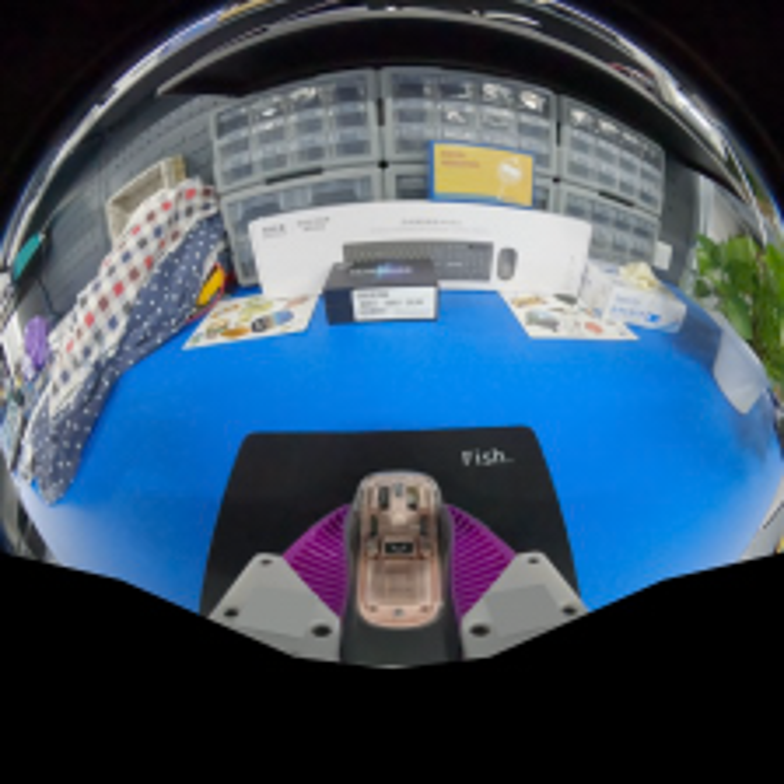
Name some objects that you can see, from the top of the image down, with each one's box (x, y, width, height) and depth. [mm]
- yellow box: [430, 144, 102, 62], 332 mm
- clear plastic drawer cabinet: [385, 164, 171, 50], 394 mm
- clear plastic drawer cabinet: [220, 168, 162, 119], 414 mm
- clear plastic drawer cabinet: [556, 182, 102, 80], 407 mm
- white keyboard box: [248, 200, 344, 98], 408 mm
- small black box: [322, 259, 116, 67], 365 mm
- white tissue pack: [581, 259, 105, 73], 357 mm
- sticker sheet: [186, 294, 132, 56], 435 mm
- sticker sheet: [500, 294, 137, 46], 399 mm
- black mouse pad: [200, 427, 378, 189], 224 mm

